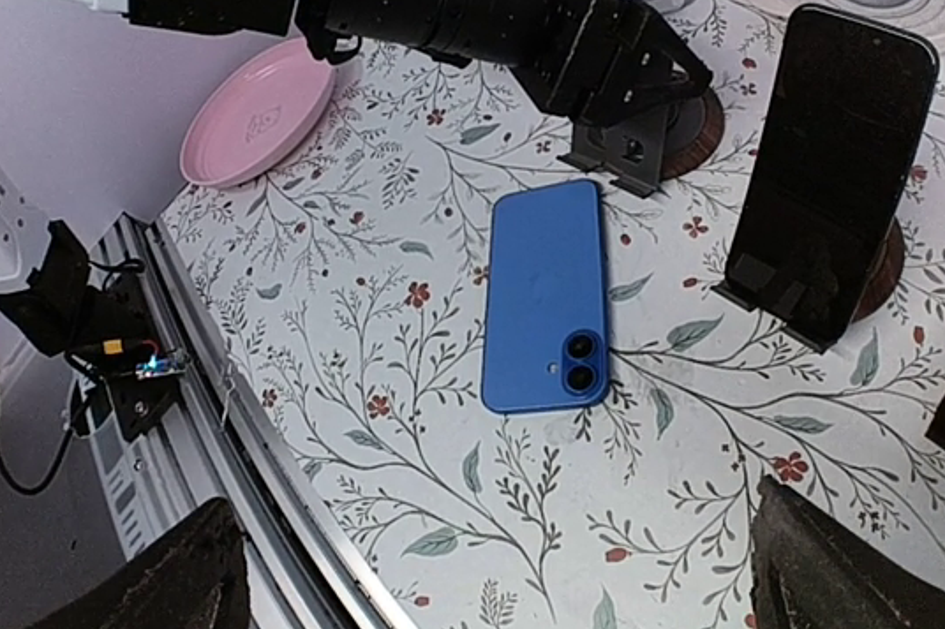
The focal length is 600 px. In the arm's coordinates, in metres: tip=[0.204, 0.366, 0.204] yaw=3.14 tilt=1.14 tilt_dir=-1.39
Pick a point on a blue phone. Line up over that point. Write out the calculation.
Blue phone: pixel (545, 319)
Going straight down, the gripper lands at: (659, 579)
Error right in the image ≈ -0.044 m
Error up in the image ≈ 0.147 m
Image right, in the arm's axes = (cos(yaw), sin(yaw)) = (cos(3.14), sin(3.14)) = (-1.000, 0.002)
Image up, in the arm's axes = (-sin(yaw), cos(yaw)) = (-0.002, -1.000)
Move = error right × image right + error up × image up = -0.044 × (-1.000, 0.002) + 0.147 × (-0.002, -1.000) = (0.044, -0.147) m
Target = tip + move = (0.204, 0.366) + (0.044, -0.147) = (0.248, 0.219) m
Distance to move = √(0.044² + (-0.147)²) = 0.153 m
Lined up before moving (within 0.02 m)? 0.153 ≥ 0.02, so no
